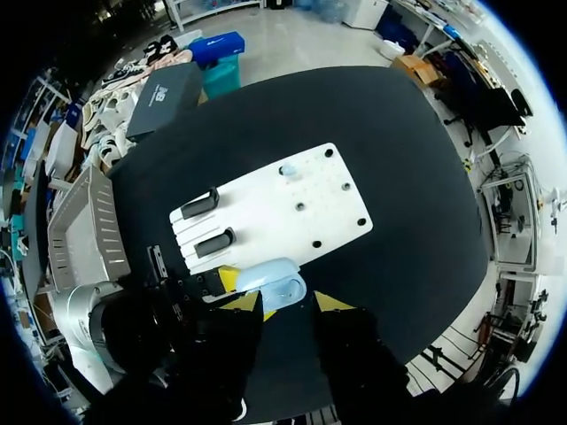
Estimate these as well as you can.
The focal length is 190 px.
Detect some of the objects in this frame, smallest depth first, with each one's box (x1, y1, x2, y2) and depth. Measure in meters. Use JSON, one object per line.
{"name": "white rectangular board", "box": [170, 143, 373, 274], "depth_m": 0.275}
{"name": "cardboard box", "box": [126, 62, 203, 143], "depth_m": 0.417}
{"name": "teal bin", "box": [204, 55, 241, 99], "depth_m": 0.796}

